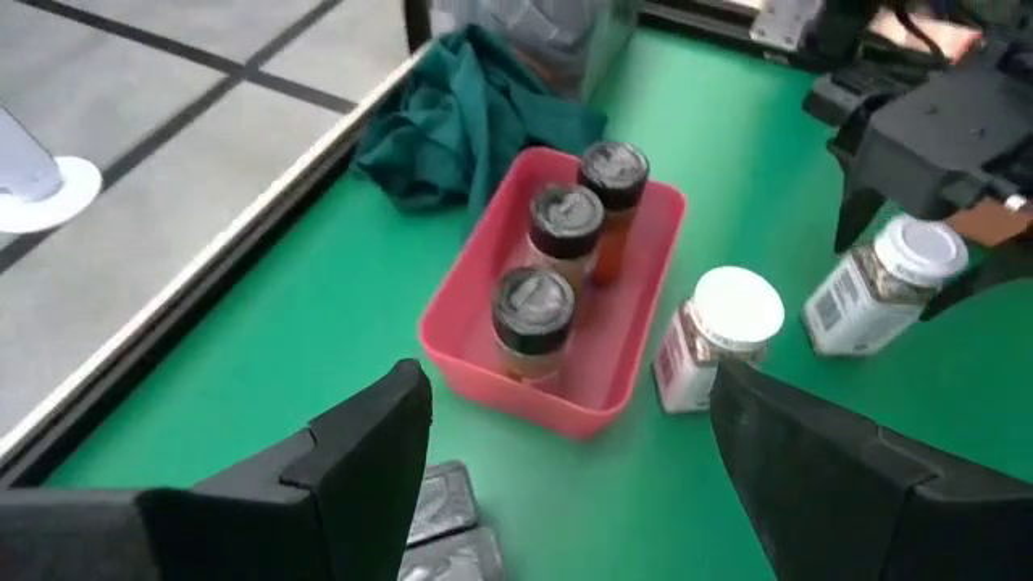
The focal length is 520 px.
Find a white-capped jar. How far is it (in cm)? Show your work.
Location: (869, 299)
Opposite edges: (846, 257), (918, 320)
Span in the image = √((918 − 846)² + (320 − 257)²) = 96 px
True span ≈ 6.0 cm
Depth = focal length × true span / span in the image = 520 × 6.0 / 96 = 32.5 cm
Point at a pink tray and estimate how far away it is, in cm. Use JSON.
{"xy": [575, 409], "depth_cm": 28.3}
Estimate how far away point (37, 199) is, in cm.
153.5
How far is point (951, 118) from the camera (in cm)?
22.3
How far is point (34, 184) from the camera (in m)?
1.500
